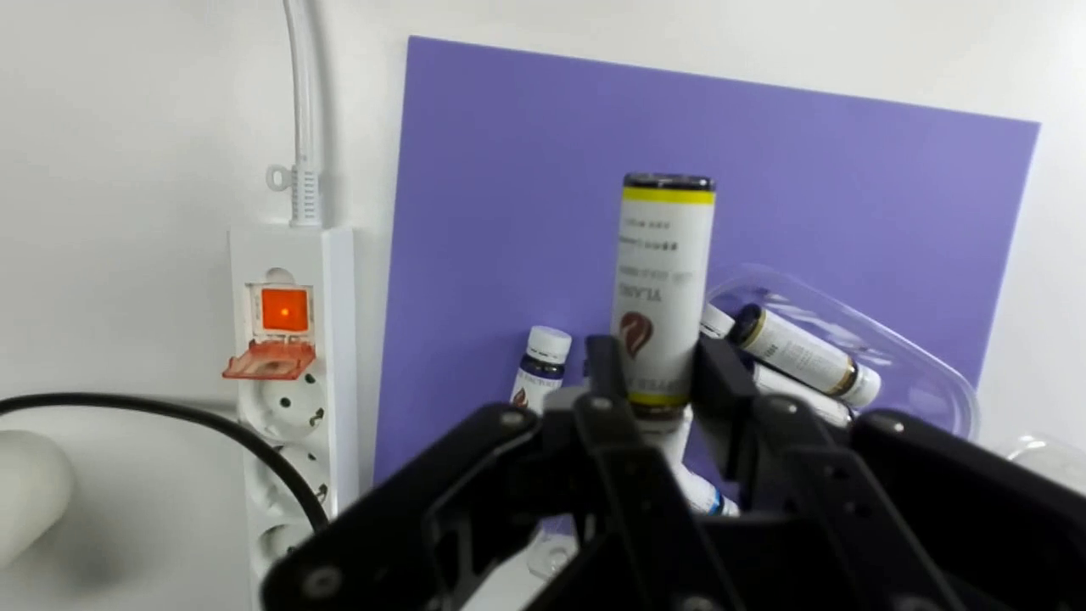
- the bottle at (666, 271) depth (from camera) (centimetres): 15.5
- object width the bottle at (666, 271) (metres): 0.023
